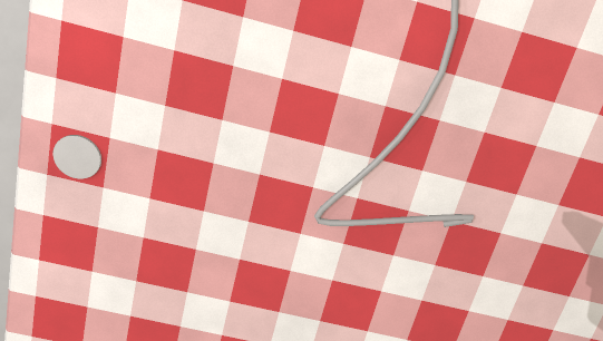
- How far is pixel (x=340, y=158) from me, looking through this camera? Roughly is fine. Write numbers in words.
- Fourteen inches
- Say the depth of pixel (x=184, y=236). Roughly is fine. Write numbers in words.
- Fifteen inches
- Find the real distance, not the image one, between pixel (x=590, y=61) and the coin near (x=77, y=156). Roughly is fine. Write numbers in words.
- Eleven inches
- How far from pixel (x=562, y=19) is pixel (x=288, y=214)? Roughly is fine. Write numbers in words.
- Seven inches
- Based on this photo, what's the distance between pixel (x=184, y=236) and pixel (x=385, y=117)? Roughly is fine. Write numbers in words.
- Five inches
